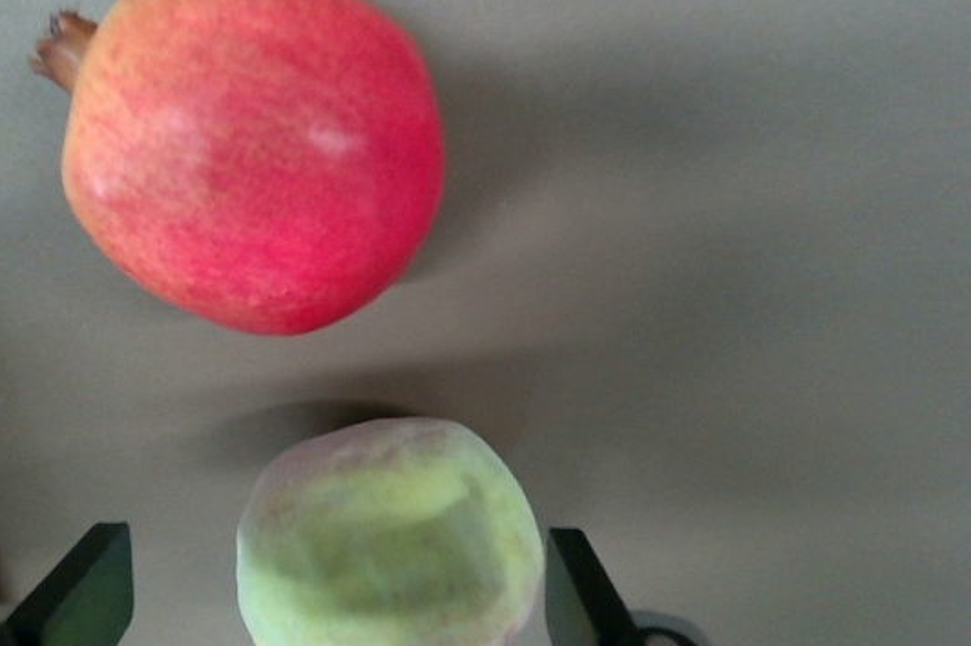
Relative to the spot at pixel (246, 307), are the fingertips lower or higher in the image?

lower

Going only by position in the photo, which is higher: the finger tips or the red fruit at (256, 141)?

the red fruit at (256, 141)

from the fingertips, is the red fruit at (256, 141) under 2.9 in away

no

